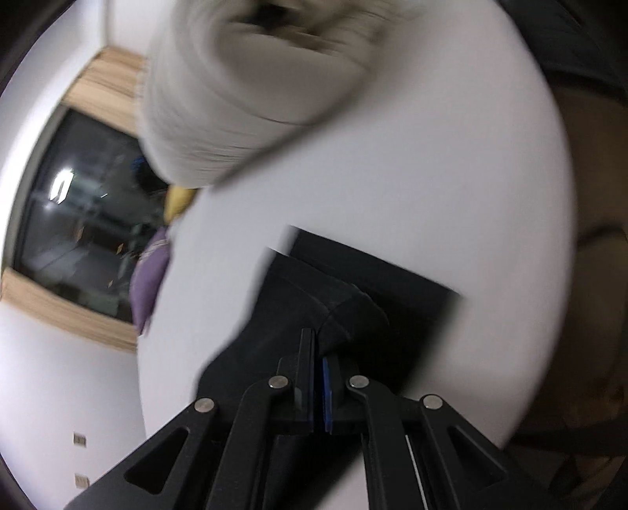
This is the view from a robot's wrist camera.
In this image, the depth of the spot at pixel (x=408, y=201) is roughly sixteen centimetres.
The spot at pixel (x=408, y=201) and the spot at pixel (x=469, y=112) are ten centimetres apart.
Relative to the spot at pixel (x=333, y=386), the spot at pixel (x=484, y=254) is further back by three centimetres.
